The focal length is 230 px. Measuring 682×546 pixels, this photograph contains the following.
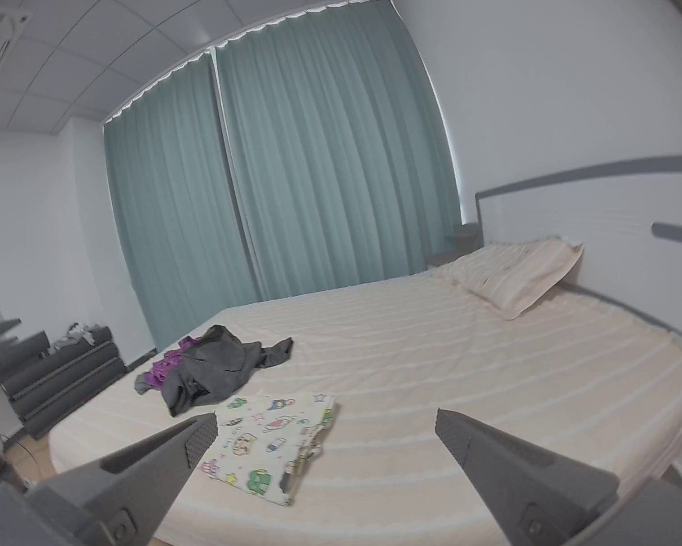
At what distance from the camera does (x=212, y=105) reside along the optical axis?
1.674 meters

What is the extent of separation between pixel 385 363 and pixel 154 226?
248.3 centimetres

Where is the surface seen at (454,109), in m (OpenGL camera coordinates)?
(0.813, 1.172, -1.416)

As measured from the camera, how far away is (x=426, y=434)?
333 millimetres

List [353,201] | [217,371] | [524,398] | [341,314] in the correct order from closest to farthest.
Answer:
[524,398], [217,371], [341,314], [353,201]

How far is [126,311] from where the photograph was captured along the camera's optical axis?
1.851 metres

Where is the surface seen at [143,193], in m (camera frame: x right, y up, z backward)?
(-1.980, 0.871, -1.845)

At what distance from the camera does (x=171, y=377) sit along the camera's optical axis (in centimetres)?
54.7

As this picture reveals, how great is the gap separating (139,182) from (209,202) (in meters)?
0.950

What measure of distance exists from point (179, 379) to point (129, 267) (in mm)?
2405

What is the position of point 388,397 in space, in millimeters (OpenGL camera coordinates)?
(106, -264, -453)

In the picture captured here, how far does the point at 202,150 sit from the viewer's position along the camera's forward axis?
5.763ft

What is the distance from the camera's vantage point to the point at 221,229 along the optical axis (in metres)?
1.878

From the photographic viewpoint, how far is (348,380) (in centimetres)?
54.5

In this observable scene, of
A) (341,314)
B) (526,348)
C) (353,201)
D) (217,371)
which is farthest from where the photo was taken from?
(353,201)

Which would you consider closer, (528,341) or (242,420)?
(242,420)

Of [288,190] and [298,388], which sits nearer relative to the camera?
[298,388]

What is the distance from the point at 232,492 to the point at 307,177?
6.177 feet

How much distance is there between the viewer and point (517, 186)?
1.023 metres

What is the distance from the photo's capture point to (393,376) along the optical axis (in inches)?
20.76

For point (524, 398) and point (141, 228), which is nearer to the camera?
point (524, 398)

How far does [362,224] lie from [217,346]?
1409 millimetres

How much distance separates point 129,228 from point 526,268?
10.451ft
